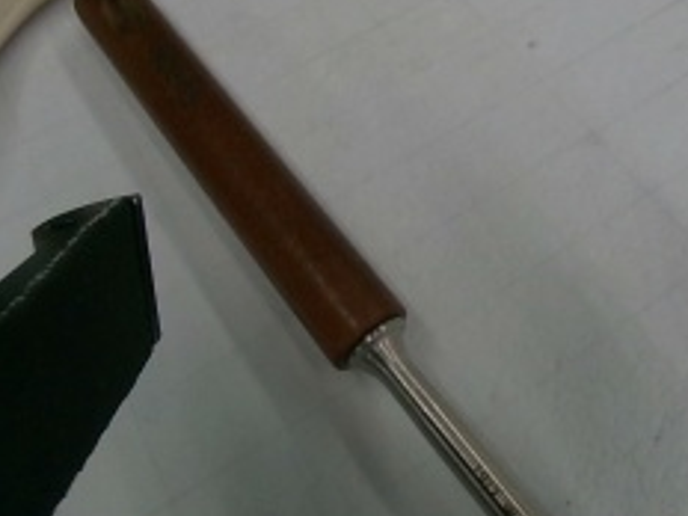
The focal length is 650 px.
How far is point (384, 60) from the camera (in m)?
0.169
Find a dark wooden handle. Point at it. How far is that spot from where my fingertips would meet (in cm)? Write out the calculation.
Where the fingertips would meet: at (439, 229), depth ≈ 11.2 cm
Dark wooden handle: at (342, 303), depth ≈ 12.0 cm
Forward = object depth - fingertip depth = 12.0 - 11.2 = 0.8 cm
Right of the fingertips ≈ -1.7 cm
Down from the fingertips ≈ 1.4 cm
Total distance = √(forward² + right² + down²) = √(0.8² + (-1.7)² + 1.4²) = 2.3 cm
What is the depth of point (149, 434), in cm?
12.8
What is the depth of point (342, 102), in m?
0.164
